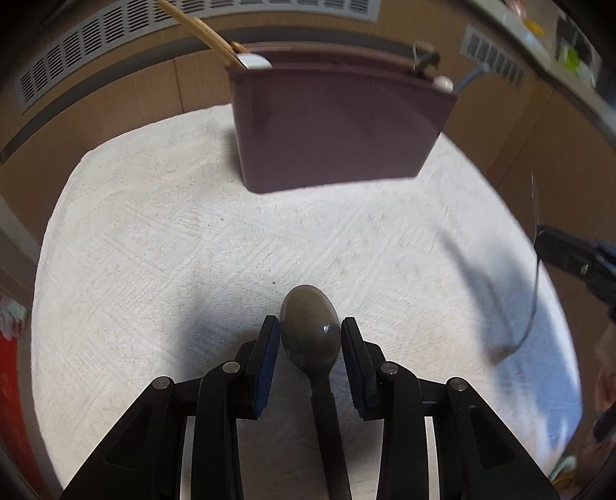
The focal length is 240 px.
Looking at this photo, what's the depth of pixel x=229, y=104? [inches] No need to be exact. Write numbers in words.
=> Eleven inches.
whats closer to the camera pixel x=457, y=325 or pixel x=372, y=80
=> Pixel x=372, y=80.
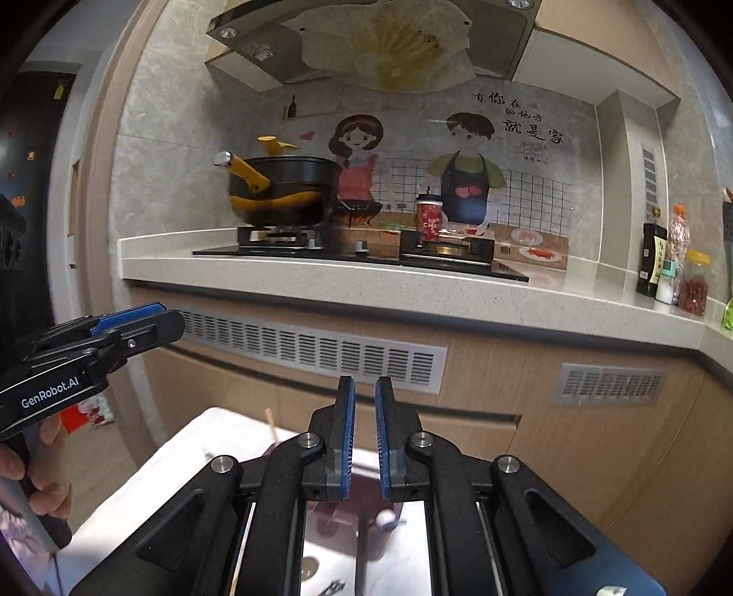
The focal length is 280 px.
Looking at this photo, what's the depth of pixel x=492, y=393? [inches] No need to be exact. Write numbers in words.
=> Sixteen inches.
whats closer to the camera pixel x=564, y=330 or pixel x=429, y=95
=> Pixel x=564, y=330.
